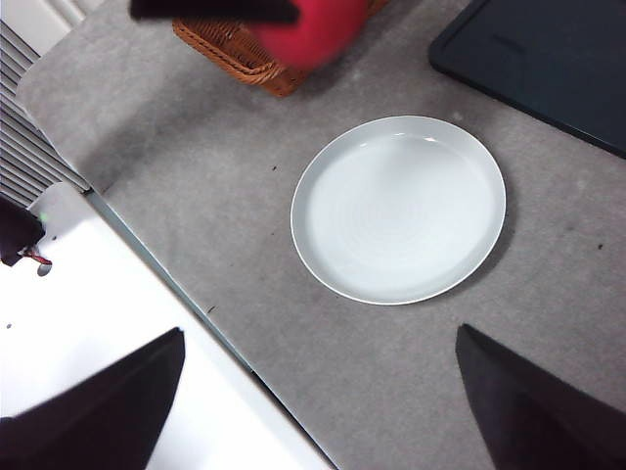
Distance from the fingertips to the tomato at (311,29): 17 cm.
